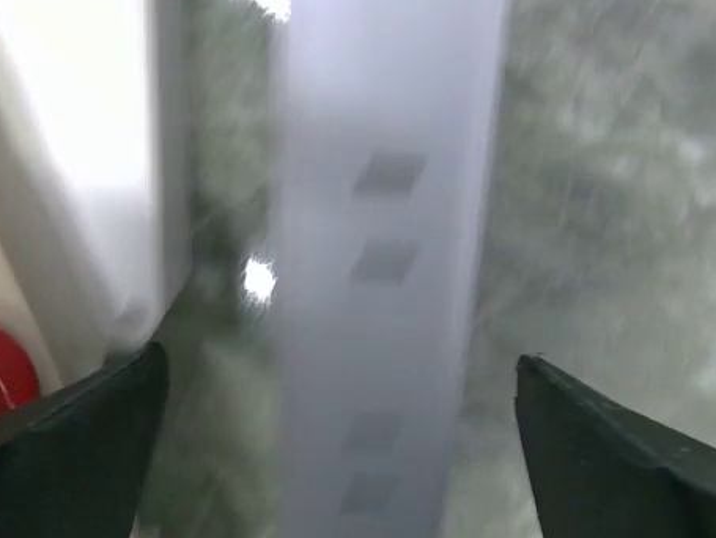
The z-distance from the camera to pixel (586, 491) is 0.100m.
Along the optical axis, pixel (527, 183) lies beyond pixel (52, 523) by 0.071m.
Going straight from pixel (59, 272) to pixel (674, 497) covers 0.132m.
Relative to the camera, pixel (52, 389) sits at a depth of 0.133m.
